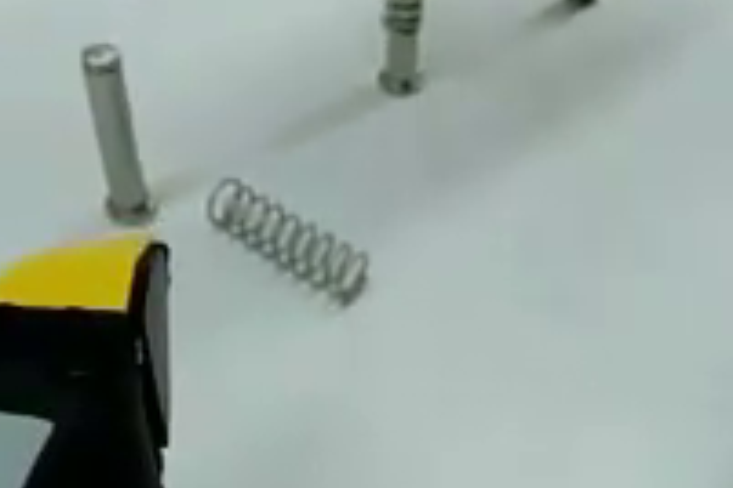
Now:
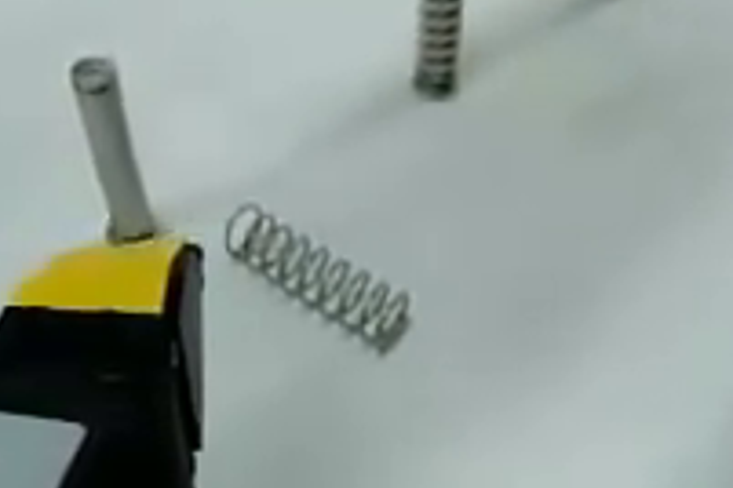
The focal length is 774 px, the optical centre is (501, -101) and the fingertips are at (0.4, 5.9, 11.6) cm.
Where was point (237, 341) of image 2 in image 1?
[211, 307]
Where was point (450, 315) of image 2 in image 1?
[411, 278]
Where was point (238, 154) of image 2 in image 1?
[221, 139]
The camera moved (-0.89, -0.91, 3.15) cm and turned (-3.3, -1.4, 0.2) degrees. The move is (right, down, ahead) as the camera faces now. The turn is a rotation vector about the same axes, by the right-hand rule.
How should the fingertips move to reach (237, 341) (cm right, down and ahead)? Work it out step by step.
In image 1: (211, 307)
Lens distortion: too large to triangulate
Depth ≈ 15.7 cm
Right of the camera ≈ -6.4 cm
Down from the camera ≈ 10.7 cm
Offset = (right, down, depth) − fingertips = (-6.4, 10.7, 15.7) − (0.4, 5.9, 11.6) = (-6.8, 4.8, 4.1) cm
Between the fingers? no
